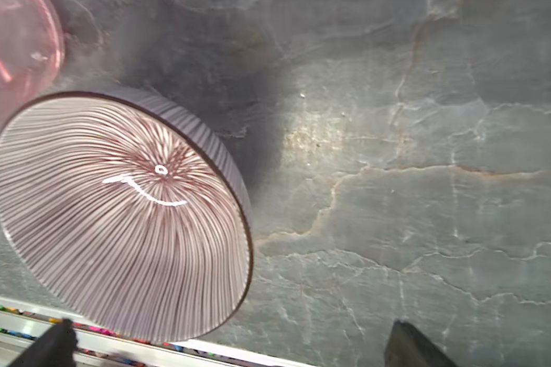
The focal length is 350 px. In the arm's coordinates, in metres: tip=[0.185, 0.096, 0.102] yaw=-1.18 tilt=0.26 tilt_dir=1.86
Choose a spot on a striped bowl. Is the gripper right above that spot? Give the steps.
Striped bowl: at (118, 189)
Going straight down, the gripper lands at: (252, 251)
Error right in the picture ≈ -0.079 m
Error up in the picture ≈ -0.013 m (measured in the arm's xy plane; from this camera angle, the point appears above the landing spot)
Picture right, in the arm's axes = (cos(yaw), sin(yaw)) = (cos(-1.18), sin(-1.18)) = (0.381, -0.925)
Picture up, in the arm's axes = (-sin(yaw), cos(yaw)) = (0.925, 0.381)
Move = error right * picture right + error up * picture up = -0.079 * (0.381, -0.925) + (-0.013) * (0.925, 0.381) = (-0.042, 0.068) m
New position = tip + move = (0.185, 0.096) + (-0.042, 0.068) = (0.143, 0.164) m
Length of the move = sqrt((-0.042)^2 + 0.068^2) = 0.080 m
Lined up (within 0.02 m)? 0.080 >= 0.02, so no
